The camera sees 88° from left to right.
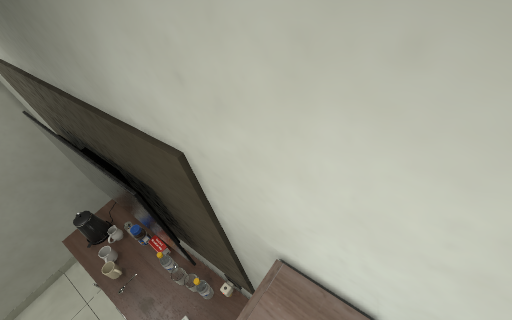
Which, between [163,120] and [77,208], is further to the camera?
[77,208]

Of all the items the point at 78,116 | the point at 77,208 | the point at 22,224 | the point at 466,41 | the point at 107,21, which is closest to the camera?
the point at 466,41

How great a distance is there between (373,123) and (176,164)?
1.416ft

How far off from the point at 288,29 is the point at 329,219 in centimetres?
25.1

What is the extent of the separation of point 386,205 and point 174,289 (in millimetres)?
1606

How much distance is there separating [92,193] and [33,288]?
0.99 metres

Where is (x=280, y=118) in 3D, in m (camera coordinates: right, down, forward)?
(0.026, -0.044, 0.280)

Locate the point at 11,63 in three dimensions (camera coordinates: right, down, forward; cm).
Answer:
(-97.6, -38.5, 105.3)

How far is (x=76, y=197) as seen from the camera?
96.94 inches

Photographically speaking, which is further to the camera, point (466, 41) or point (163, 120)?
point (163, 120)

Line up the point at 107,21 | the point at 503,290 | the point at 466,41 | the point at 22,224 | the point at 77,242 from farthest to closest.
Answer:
the point at 22,224, the point at 77,242, the point at 107,21, the point at 503,290, the point at 466,41

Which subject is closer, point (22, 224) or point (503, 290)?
point (503, 290)

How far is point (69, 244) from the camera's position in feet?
6.25

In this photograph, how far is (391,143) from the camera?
0.22 metres

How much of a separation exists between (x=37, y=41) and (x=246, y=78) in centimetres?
65.8

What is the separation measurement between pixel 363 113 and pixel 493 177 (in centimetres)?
9.8

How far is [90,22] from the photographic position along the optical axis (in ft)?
1.30

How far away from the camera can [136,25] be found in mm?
327

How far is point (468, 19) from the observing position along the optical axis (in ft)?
0.45

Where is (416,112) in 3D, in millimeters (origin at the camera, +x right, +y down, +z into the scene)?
(113, -34, 186)

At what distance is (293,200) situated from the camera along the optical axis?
1.265ft

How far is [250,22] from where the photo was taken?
220 millimetres

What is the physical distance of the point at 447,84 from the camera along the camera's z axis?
16.2 centimetres
